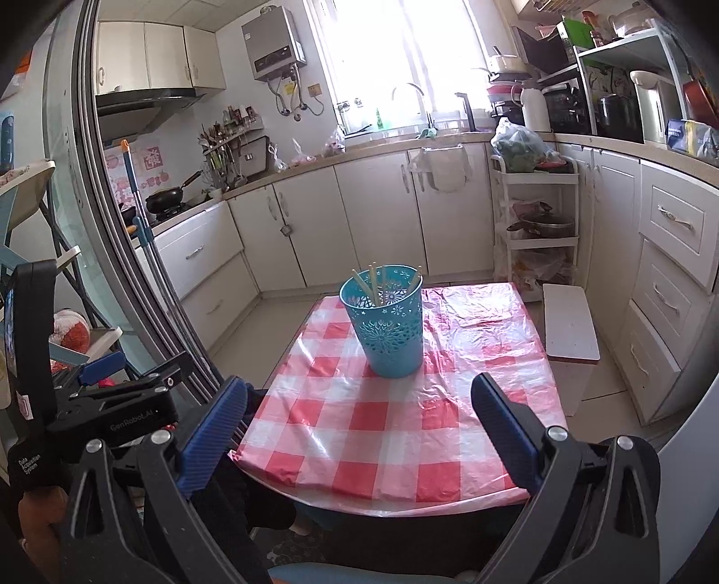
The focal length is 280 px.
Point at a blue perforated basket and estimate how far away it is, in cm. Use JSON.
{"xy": [388, 331], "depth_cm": 39.6}
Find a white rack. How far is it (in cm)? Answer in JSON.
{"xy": [512, 240], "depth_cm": 99.9}
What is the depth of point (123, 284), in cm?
40.4
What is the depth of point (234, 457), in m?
0.359
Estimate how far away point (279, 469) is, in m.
0.335
